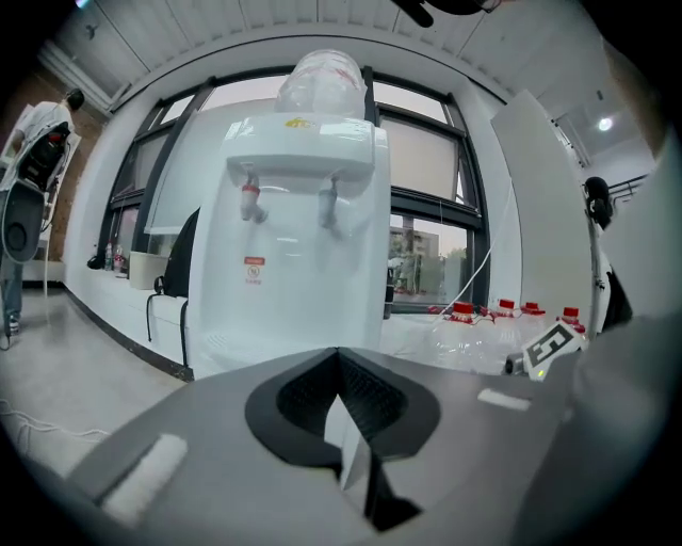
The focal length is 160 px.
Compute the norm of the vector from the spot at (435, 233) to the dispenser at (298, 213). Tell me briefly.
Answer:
The distance of the spot at (435, 233) from the dispenser at (298, 213) is about 112.3 centimetres.
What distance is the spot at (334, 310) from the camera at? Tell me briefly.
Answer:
The distance from the camera to the spot at (334, 310) is 23.8 centimetres.
